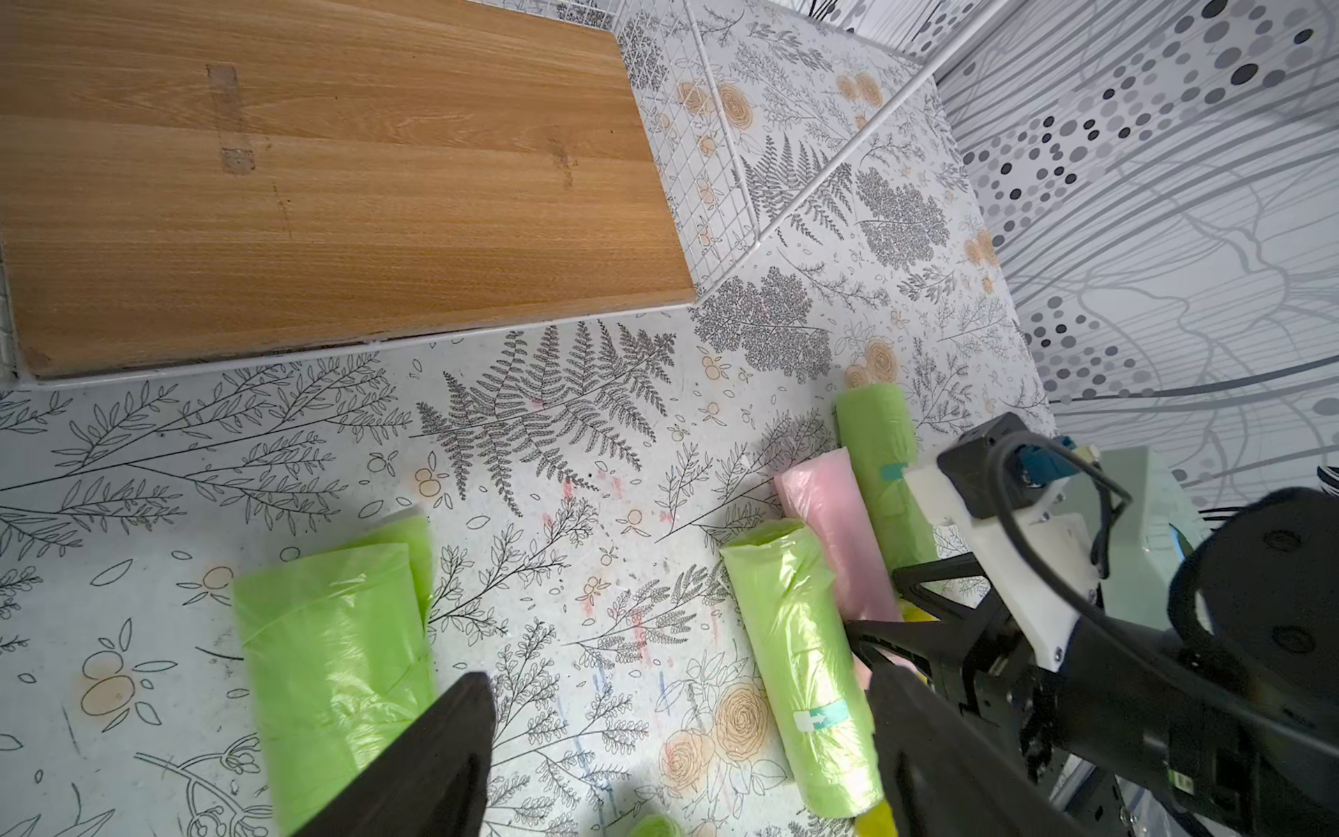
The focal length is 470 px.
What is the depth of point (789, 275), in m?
0.382
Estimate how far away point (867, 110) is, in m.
0.499
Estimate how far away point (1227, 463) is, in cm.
48.9
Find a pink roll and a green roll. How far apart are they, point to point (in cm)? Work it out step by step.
Pink roll: pixel (816, 489), depth ≈ 29.3 cm
Green roll: pixel (774, 559), depth ≈ 25.8 cm
Difference in the image plane ≈ 4.5 cm
Depth difference = 29.3 - 25.8 = 3.5 cm
Straight-line distance = sqrt(difference in the image plane^2 + depth difference^2) = sqrt(4.5^2 + 3.5^2) = 5.7 cm
